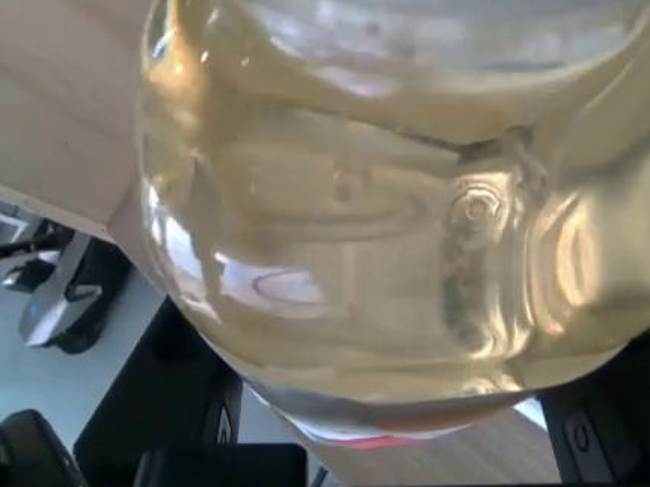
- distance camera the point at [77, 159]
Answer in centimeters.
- It's roughly 66.1 centimeters from the lens.
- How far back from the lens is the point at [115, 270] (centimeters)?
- 178.8 centimeters.
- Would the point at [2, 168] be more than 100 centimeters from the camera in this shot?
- no
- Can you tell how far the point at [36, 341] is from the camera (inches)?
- Estimated at 65.8 inches.
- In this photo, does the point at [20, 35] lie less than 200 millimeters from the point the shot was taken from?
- no
